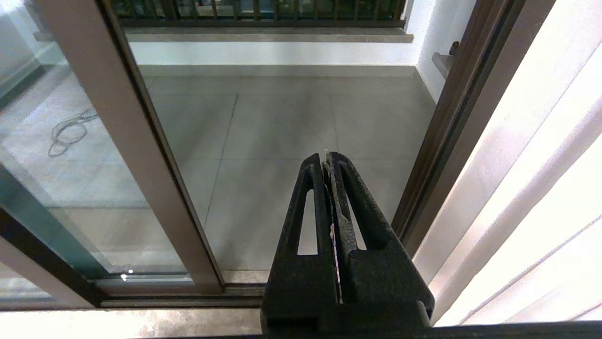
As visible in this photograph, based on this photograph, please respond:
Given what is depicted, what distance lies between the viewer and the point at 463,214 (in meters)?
0.520

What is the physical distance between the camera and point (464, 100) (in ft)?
1.479

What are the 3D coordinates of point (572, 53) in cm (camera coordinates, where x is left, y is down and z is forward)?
(-27.9, -12.3, 29.9)

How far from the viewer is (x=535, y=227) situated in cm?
37.0

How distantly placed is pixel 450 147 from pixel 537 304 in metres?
0.260

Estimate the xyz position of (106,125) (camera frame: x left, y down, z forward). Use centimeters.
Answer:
(35.2, -8.6, 52.9)

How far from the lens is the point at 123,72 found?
0.450 m

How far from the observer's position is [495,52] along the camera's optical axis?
0.381 meters

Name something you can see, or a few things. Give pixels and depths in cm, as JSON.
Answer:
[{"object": "dark door jamb", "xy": [451, 132], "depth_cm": 49.6}]

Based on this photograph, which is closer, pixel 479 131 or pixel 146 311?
pixel 479 131

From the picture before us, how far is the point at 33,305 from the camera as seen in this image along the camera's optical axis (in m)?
1.085

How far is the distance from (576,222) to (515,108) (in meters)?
0.152

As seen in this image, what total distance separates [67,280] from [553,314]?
47.15 inches

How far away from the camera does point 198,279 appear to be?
98.8cm

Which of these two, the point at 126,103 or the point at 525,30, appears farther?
the point at 126,103

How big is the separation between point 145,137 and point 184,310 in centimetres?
77.6

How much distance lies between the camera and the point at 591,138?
0.292 meters
